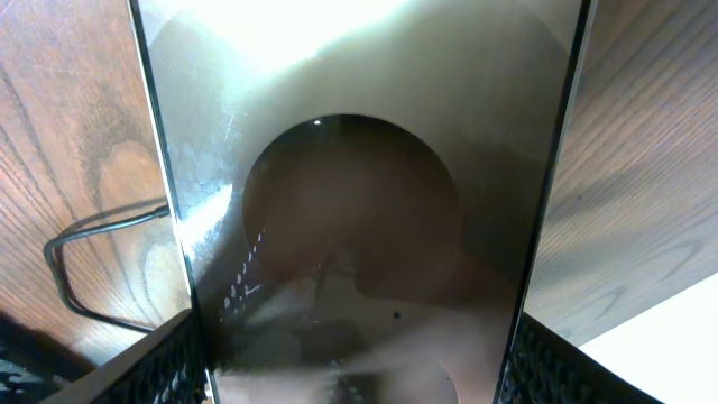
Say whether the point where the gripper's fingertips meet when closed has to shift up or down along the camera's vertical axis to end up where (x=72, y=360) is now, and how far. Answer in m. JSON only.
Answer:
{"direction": "down", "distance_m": 0.158}

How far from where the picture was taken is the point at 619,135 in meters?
0.218

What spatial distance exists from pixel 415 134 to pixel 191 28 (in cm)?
4.7

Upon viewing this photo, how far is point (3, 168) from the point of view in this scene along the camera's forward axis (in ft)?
0.637

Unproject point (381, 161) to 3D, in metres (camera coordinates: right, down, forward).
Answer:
(0.004, -0.009, 0.076)

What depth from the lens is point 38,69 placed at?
0.153 m

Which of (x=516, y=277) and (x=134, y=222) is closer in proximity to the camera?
(x=516, y=277)

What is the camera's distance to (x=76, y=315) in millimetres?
342

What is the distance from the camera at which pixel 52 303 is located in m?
0.318

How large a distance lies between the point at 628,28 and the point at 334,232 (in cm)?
17.4

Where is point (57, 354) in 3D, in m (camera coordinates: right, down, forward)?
(-0.348, 0.173, 0.412)

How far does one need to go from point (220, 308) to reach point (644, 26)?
0.683 feet

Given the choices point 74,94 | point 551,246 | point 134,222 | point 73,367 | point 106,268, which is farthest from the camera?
point 73,367

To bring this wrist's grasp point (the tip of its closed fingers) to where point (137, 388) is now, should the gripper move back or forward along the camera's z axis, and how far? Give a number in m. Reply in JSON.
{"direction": "back", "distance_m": 0.026}

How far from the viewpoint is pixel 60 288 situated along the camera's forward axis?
0.974ft

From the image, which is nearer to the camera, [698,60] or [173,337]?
[173,337]

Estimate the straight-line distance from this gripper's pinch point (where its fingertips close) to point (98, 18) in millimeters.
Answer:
153

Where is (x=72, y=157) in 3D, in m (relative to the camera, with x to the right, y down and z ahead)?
(-0.154, -0.024, 0.192)

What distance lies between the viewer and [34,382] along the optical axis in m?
0.383

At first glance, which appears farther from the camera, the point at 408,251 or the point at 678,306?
the point at 678,306

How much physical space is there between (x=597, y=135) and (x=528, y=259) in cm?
17.6

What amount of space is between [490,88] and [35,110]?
0.203m

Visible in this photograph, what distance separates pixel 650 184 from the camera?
0.262 m

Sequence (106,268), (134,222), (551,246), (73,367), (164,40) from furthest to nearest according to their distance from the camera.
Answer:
1. (73,367)
2. (551,246)
3. (106,268)
4. (134,222)
5. (164,40)

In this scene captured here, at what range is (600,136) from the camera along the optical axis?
21.7 cm

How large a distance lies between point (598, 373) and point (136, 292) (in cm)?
35.1

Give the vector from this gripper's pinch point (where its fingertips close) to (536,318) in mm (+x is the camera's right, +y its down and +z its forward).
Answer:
(230, 118, 379)
